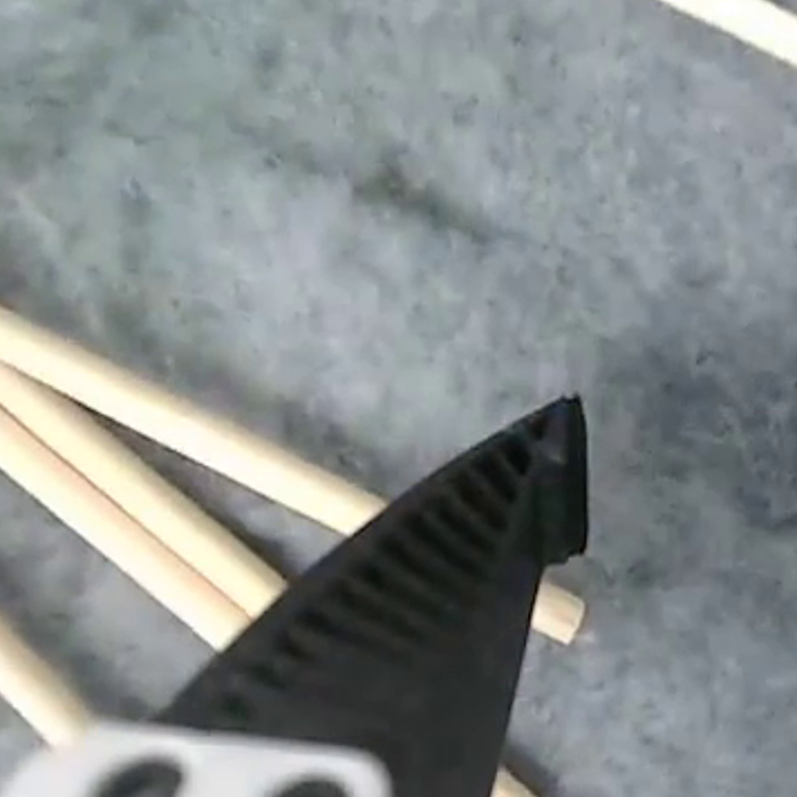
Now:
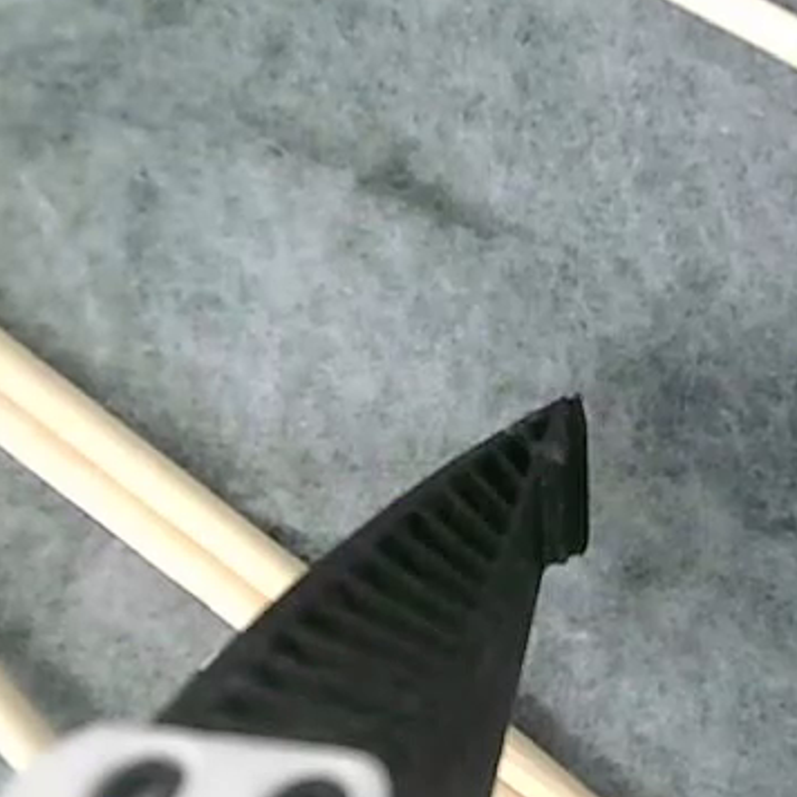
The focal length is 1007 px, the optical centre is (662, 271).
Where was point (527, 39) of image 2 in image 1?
[517, 41]
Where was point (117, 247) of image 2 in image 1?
[113, 260]
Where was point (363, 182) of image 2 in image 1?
[359, 191]
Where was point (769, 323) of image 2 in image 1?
[767, 319]
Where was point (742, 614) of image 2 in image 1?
[748, 613]
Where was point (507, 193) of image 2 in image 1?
[501, 196]
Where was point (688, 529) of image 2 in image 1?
[691, 528]
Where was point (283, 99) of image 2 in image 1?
[276, 109]
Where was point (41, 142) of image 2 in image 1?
[34, 158]
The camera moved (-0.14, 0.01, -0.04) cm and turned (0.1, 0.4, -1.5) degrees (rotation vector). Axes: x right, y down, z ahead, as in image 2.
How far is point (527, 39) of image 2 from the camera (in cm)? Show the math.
Same point in image 1: (517, 41)
Lens distortion: small
With the camera's turn undone = (517, 41) rotated by (-0.1, -0.4, 1.5) degrees = (516, 39)
Parallax in x = 516 - 527 = -11 px
Pixels from centre = 516 - 662 = -146 px
Depth = (focal length * move right - pixels from centre * move ahead) / parallax = (1007 * (-0.14) - (-146) * (-0.04)) / (-11) = (-140.98 - 5.84) / (-11) = -146.82 / (-11) = 13.3 cm
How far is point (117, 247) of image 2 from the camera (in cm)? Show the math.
Same point in image 1: (113, 260)
Lens distortion: small
With the camera's turn undone = (113, 260) rotated by (-0.1, -0.4, 1.5) degrees = (104, 247)
Parallax in x = 104 - 117 = -13 px
Pixels from centre = 104 - 662 = -558 px
Depth = (focal length * move right - pixels from centre * move ahead) / parallax = (1007 * (-0.14) - (-558) * (-0.04)) / (-13) = (-140.98 - 22.32) / (-13) = -163.3 / (-13) = 12.6 cm
